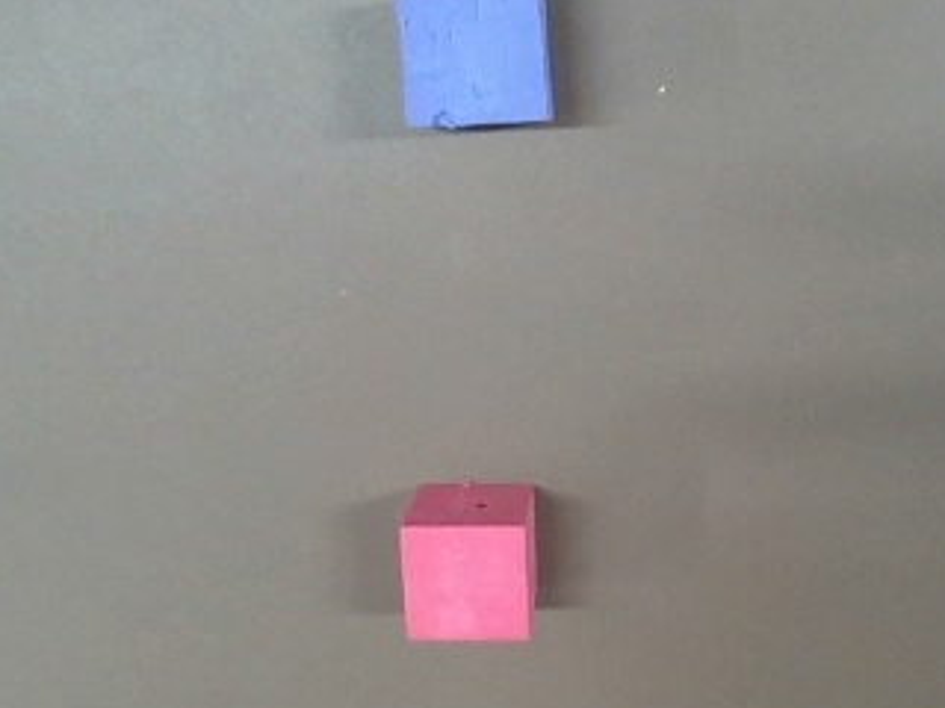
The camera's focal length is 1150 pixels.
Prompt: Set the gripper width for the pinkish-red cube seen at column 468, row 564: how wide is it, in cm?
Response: 6.5 cm

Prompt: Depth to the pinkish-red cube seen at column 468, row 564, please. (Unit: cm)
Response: 54.4 cm

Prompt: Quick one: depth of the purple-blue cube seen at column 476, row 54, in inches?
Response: 19.0 in

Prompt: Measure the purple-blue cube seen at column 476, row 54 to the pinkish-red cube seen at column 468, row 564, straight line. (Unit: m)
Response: 0.232 m

